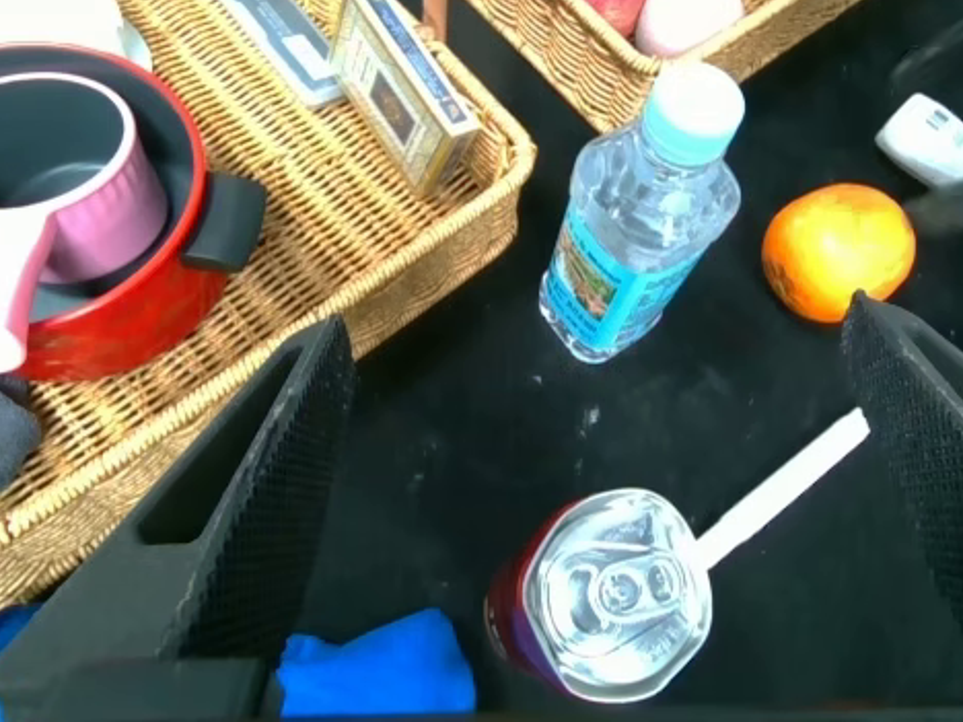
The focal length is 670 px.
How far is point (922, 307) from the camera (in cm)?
41.4
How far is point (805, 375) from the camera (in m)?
0.383
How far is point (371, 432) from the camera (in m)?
0.332
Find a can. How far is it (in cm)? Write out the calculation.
Location: (599, 597)
Edges: (537, 532), (679, 669)
Span in pixels = sqrt((679 - 537)**2 + (669 - 532)**2) = 197 px
Physical span ~ 5.1 cm
Distance = focal length * physical span / span in pixels = 670 * 5.1 / 197 = 17.3 cm
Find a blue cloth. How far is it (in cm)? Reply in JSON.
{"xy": [398, 671], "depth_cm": 25.4}
